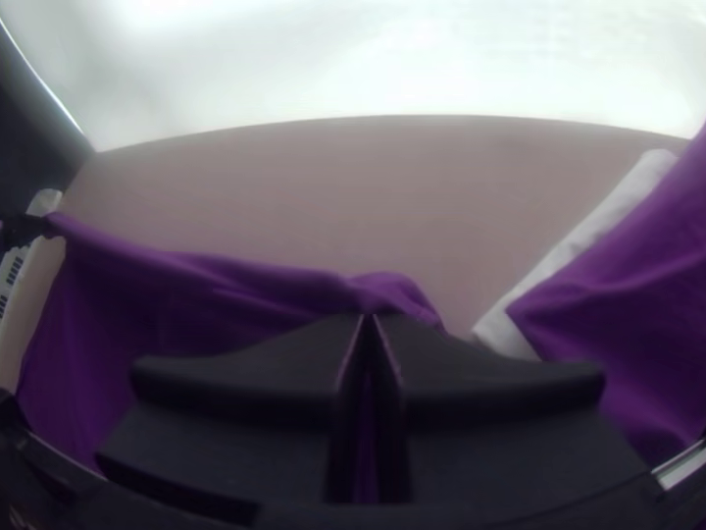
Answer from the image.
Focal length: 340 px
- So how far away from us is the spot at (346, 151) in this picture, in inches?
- By my estimate, the spot at (346, 151) is 12.4 inches from the camera.
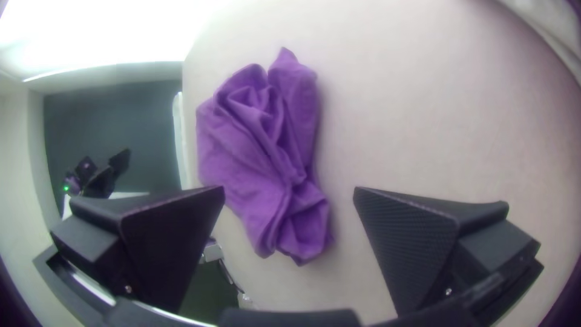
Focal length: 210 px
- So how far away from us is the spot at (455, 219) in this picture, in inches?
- By my estimate, the spot at (455, 219) is 1.4 inches from the camera.
